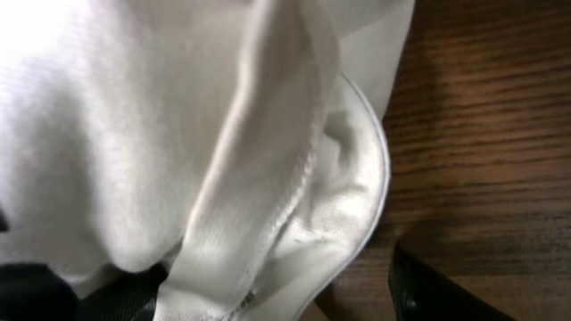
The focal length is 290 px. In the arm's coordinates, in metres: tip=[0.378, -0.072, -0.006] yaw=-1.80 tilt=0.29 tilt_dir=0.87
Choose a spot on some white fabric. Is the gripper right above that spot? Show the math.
White fabric: pixel (193, 148)
Going straight down, the gripper lands at: (283, 263)
Gap right in the picture ≈ -0.021 m
Gap up in the picture ≈ 0.041 m
Picture right, in the arm's axes = (cos(yaw), sin(yaw)) = (cos(-1.80), sin(-1.80)) = (-0.227, -0.974)
Picture up, in the arm's axes = (-sin(yaw), cos(yaw)) = (0.974, -0.227)
Move = gap right × picture right + gap up × picture up = -0.021 × (-0.227, -0.974) + 0.041 × (0.974, -0.227) = (0.045, 0.011) m
Target = tip + move = (0.378, -0.072) + (0.045, 0.011) = (0.423, -0.061) m
Length of the move = √(0.045² + 0.011²) = 0.046 m
Lined up (within 0.02 m)? 0.046 ≥ 0.02, so no
